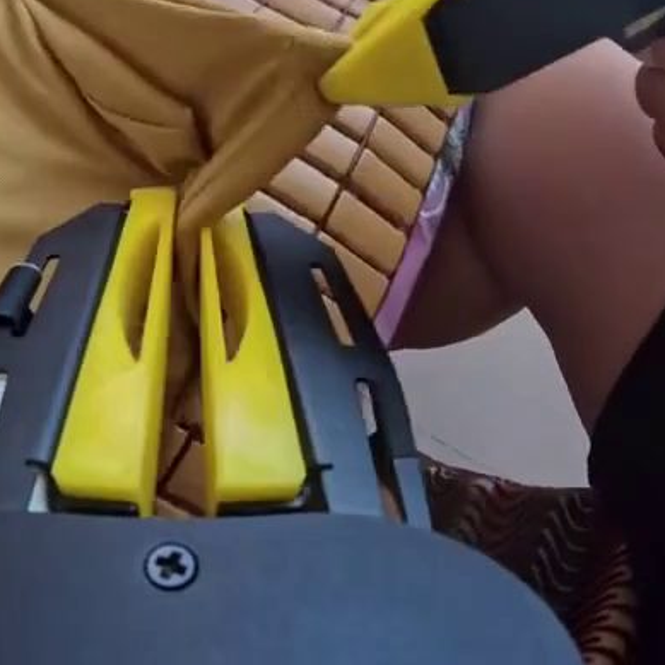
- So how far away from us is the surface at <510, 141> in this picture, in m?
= 0.255
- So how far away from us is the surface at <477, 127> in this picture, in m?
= 0.270
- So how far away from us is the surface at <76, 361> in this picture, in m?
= 0.072
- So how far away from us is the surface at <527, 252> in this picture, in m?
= 0.273
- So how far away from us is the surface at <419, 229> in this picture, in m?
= 0.237
